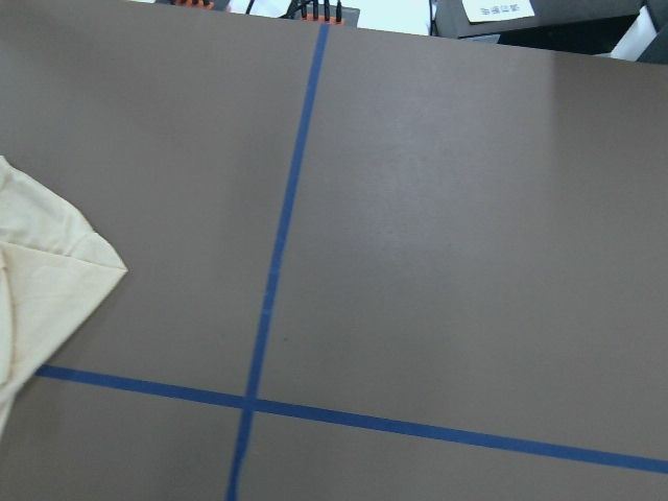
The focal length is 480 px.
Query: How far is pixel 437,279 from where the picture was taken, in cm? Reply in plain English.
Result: It's roughly 43.6 cm from the lens.
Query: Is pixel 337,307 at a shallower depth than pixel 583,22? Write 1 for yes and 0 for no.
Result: 1
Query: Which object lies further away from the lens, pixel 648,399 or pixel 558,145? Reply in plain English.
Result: It's pixel 558,145.
